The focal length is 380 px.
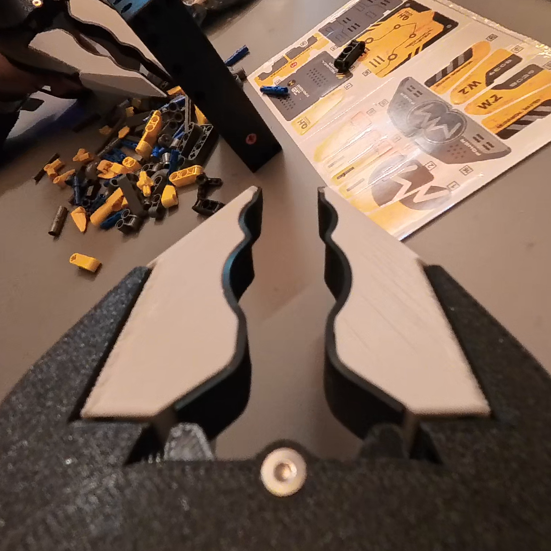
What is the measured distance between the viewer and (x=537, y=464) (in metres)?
0.059

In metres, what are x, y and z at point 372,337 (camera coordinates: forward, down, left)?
(0.078, 0.012, -0.020)

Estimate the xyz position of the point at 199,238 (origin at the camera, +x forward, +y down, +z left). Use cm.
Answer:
(10.6, -1.1, 2.1)

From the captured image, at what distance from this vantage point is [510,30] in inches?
7.33

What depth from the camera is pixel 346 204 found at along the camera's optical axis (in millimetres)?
119

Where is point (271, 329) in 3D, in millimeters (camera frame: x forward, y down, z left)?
(183, 23, 1)

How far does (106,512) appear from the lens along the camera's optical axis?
0.176ft

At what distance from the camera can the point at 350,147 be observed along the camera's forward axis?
0.205m

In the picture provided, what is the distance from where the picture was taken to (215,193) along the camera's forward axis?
241 millimetres

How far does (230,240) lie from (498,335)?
67 millimetres

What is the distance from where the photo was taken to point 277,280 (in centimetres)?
19.3

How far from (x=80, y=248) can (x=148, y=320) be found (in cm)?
22.9

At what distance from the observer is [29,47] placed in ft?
0.909

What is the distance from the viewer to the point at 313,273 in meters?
0.185
